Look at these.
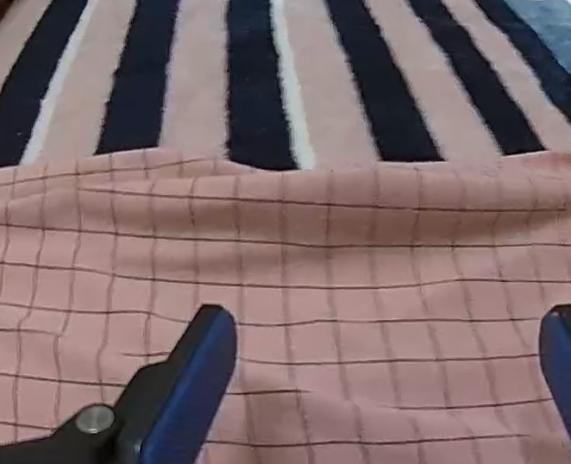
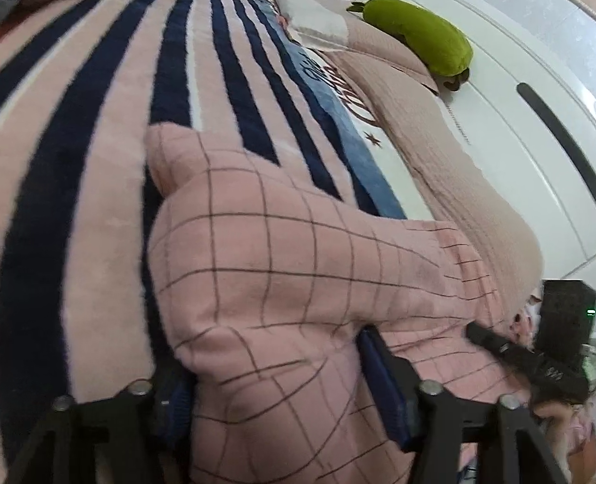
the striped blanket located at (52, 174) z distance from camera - 0.101m
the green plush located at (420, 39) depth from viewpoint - 0.625m
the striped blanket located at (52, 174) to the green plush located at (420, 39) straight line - 0.893m
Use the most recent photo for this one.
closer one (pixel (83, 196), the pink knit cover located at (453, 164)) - Pixel (83, 196)
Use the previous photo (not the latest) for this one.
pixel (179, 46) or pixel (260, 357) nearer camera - Pixel (260, 357)
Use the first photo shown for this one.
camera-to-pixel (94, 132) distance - 0.253m
